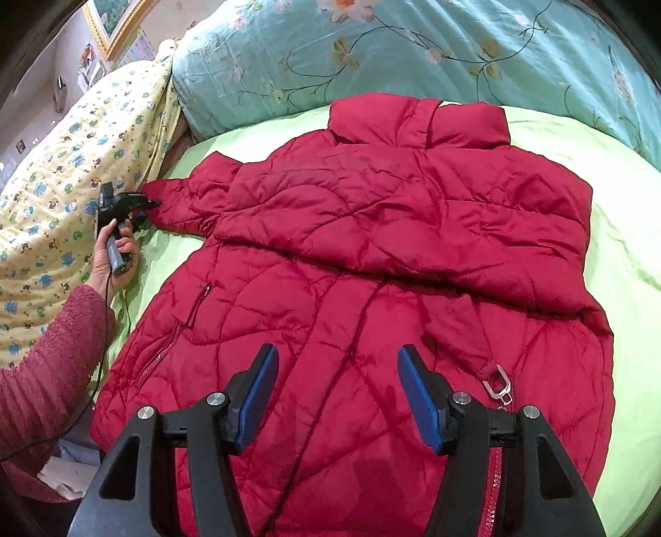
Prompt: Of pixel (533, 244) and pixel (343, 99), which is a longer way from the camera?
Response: pixel (343, 99)

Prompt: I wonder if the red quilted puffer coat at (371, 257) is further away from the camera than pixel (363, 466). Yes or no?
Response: Yes

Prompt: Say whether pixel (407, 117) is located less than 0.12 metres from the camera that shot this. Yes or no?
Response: No

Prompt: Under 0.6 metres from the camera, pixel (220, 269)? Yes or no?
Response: Yes

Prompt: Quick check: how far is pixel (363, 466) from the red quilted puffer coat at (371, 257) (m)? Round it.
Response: 0.15

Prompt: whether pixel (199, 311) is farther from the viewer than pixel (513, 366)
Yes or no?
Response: Yes

